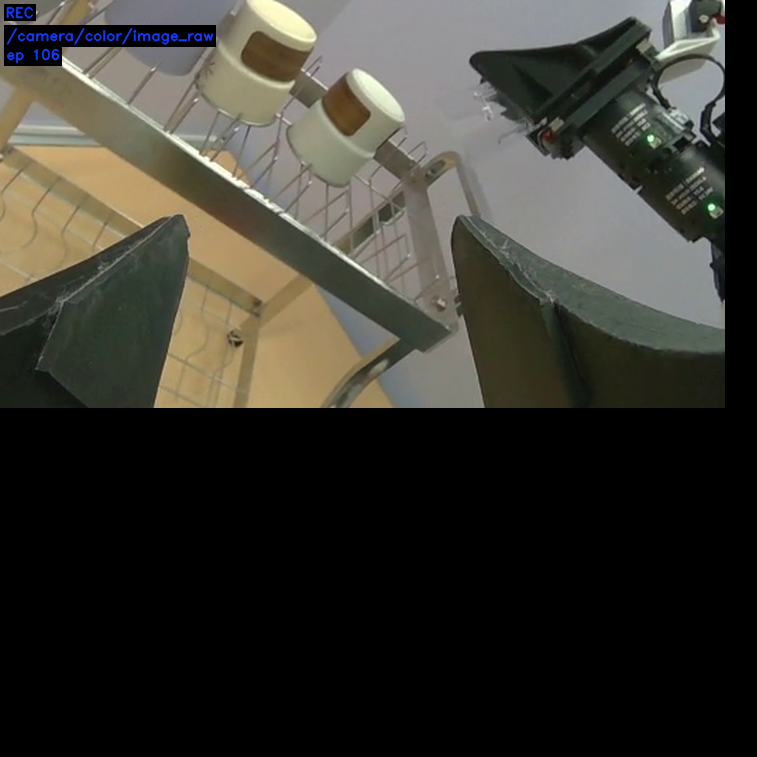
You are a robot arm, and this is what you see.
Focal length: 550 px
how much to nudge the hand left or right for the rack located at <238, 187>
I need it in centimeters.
5.6 cm left
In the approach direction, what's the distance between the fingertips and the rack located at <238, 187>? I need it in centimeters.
about 12.1 cm
